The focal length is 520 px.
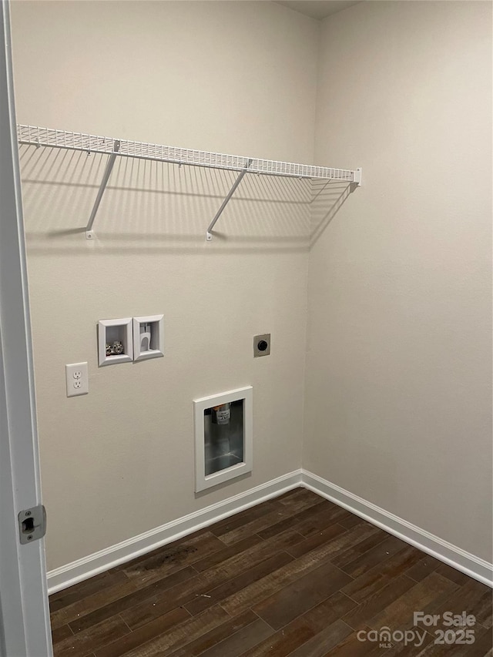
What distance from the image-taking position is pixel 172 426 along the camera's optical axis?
2428 mm

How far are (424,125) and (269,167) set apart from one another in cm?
71

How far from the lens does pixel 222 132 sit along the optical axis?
238cm

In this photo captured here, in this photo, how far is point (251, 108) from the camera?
2467 mm

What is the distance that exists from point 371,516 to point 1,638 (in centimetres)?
211

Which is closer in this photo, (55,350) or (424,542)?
(55,350)

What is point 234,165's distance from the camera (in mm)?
2412

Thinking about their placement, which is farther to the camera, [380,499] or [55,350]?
[380,499]

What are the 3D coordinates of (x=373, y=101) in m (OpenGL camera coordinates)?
(0.61, 1.08, -2.46)

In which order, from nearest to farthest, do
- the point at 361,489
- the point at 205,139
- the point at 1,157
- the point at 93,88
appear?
the point at 1,157, the point at 93,88, the point at 205,139, the point at 361,489

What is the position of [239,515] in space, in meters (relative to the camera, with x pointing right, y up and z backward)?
(-0.03, -0.99, -2.73)

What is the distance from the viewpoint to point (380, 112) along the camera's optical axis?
244cm

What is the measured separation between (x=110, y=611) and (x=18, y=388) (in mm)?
1541

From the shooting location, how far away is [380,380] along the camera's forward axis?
258 centimetres

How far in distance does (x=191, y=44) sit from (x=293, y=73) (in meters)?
0.63

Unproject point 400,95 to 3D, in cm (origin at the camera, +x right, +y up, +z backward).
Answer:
(70, 105, -234)

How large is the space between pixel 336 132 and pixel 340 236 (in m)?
0.53

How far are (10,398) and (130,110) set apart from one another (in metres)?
1.56

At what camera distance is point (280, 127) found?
2.60 meters

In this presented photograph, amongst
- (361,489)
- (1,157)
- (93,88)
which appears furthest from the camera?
(361,489)

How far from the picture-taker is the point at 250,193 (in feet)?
8.31

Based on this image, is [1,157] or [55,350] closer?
[1,157]

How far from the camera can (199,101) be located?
2273 mm
